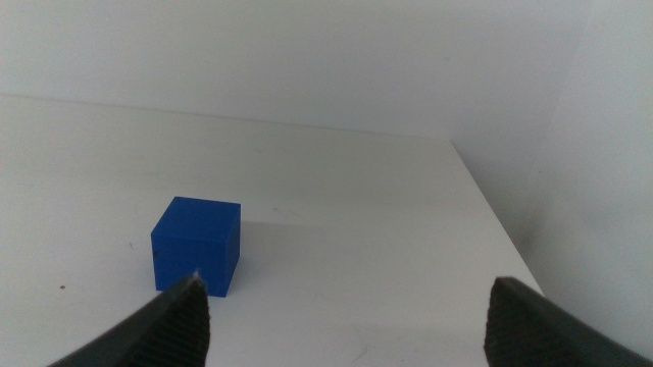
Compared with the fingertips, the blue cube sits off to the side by 3.8 inches to the left.
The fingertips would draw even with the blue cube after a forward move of 7.3 inches.
